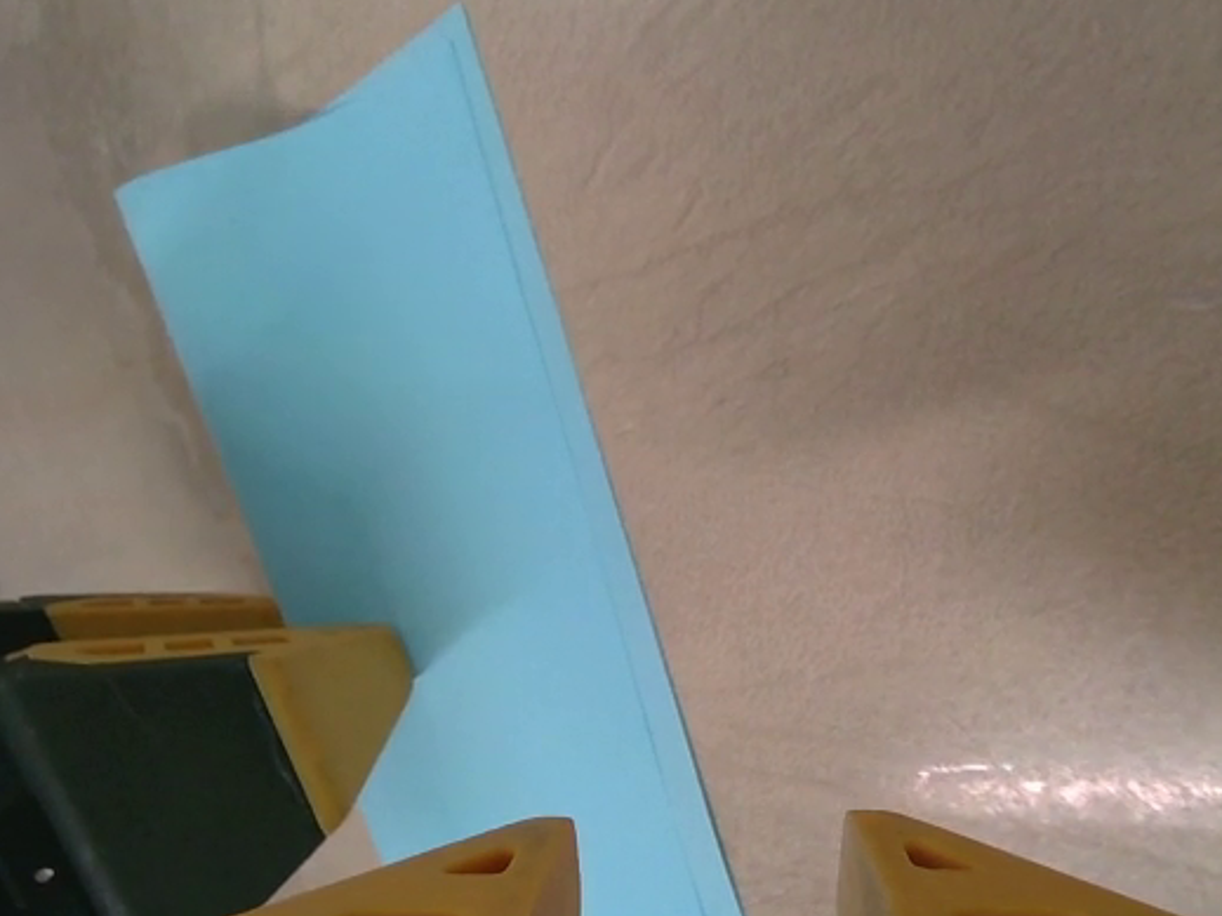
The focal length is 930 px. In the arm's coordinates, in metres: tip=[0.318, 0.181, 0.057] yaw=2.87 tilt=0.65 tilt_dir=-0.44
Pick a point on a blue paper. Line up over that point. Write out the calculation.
Blue paper: at (347, 269)
Going straight down, the gripper lands at: (917, 668)
Error right in the image ≈ -0.120 m
Error up in the image ≈ 0.048 m
Image right, in the arm's axes = (cos(yaw), sin(yaw)) = (cos(2.87), sin(2.87)) = (-0.963, 0.268)
Image up, in the arm's axes = (-sin(yaw), cos(yaw)) = (-0.268, -0.963)
Move = error right · image right + error up · image up = -0.120 · (-0.963, 0.268) + 0.048 · (-0.268, -0.963) = (0.103, -0.078) m
Target = tip + move = (0.318, 0.181) + (0.103, -0.078) = (0.421, 0.103) m
Distance to move = √(0.103² + (-0.078)²) = 0.129 m
Lined up already (within 0.02 m)? 0.129 ≥ 0.02, so no
